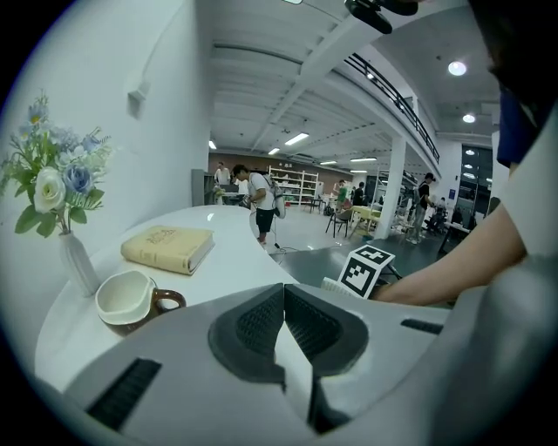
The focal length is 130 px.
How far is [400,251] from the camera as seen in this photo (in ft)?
6.967

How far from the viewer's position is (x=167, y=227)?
1.113 ft

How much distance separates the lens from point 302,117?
257.6 cm

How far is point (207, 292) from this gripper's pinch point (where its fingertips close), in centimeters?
19.8

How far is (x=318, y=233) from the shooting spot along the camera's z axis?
3.210 metres

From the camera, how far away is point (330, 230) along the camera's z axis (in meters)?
3.493

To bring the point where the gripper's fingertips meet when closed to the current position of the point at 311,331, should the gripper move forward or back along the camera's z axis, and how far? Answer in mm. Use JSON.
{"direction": "back", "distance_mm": 41}

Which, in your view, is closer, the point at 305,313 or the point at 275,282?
the point at 305,313

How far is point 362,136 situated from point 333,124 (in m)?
0.817

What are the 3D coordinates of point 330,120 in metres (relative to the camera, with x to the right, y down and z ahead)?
(1.147, -2.376, 2.551)

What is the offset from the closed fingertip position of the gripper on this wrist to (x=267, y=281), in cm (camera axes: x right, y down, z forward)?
(-3.9, 7.9, 15.9)

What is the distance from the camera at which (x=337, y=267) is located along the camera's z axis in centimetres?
158.8

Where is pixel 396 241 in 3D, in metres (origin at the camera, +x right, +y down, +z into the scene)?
(2.795, 0.508, 2.578)

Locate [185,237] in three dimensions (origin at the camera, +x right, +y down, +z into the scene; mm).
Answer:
(-258, 44, 306)

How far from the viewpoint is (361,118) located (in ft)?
6.922

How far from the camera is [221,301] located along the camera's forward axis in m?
0.067

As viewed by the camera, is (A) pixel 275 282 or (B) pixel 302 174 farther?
(B) pixel 302 174

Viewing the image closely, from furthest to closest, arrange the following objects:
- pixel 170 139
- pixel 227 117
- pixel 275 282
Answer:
pixel 227 117 → pixel 170 139 → pixel 275 282

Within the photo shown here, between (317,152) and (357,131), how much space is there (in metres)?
2.078

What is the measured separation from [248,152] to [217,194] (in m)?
3.579

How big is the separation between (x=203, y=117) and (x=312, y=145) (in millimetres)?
3762

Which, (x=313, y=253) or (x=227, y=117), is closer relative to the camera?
(x=313, y=253)

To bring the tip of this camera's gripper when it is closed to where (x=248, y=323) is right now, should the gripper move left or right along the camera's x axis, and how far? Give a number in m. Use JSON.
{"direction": "left", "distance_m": 0.026}

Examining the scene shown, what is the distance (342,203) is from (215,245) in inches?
165.81

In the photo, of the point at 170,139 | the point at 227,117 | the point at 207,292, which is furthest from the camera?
the point at 227,117

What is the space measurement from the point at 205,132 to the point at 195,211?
158.2 centimetres

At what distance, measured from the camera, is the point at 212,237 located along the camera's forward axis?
0.366 m
